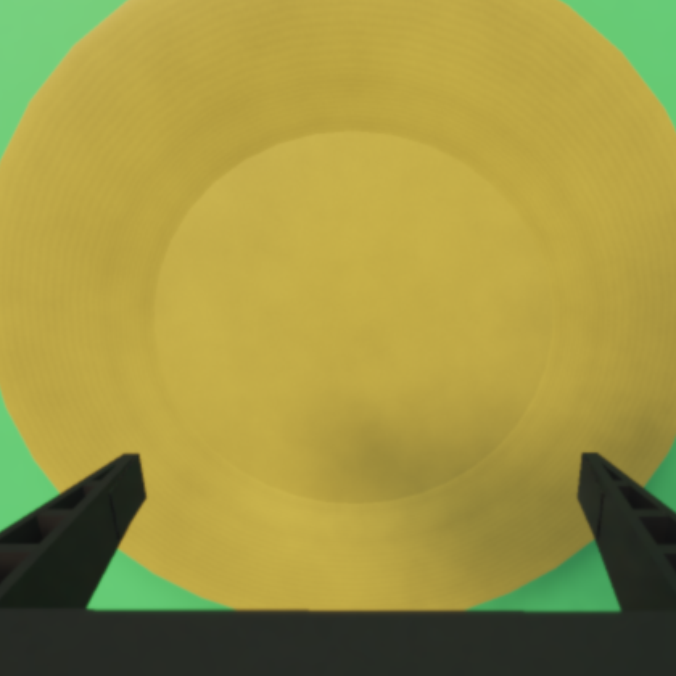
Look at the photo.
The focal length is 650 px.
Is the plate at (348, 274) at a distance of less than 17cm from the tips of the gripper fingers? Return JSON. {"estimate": true}
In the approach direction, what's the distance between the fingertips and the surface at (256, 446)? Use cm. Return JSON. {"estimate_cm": 9.8}
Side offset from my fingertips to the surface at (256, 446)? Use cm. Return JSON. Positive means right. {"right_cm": -4.8}
